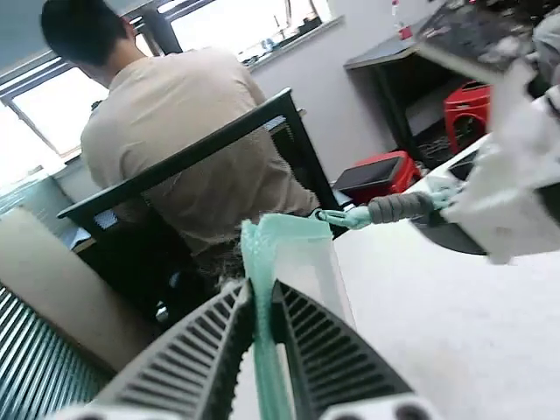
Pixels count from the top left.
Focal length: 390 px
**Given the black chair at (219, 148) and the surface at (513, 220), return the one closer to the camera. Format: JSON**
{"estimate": "surface at (513, 220)"}

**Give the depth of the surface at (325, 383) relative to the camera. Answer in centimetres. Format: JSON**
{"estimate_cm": 8.9}

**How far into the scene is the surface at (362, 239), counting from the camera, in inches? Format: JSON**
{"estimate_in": 22.8}

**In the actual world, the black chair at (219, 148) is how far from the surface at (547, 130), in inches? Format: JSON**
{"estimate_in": 24.1}

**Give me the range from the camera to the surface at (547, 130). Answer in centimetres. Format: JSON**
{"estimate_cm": 17.5}

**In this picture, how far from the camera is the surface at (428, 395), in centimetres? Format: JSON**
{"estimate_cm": 32.8}

